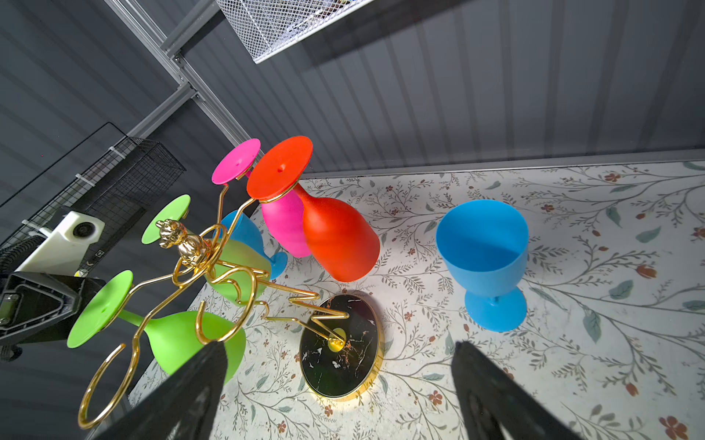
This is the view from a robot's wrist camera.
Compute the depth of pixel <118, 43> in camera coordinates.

0.625 m.

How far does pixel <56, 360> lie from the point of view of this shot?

0.573 m.

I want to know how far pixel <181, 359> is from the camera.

0.288 m.

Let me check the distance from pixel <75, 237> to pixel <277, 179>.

0.284 m.

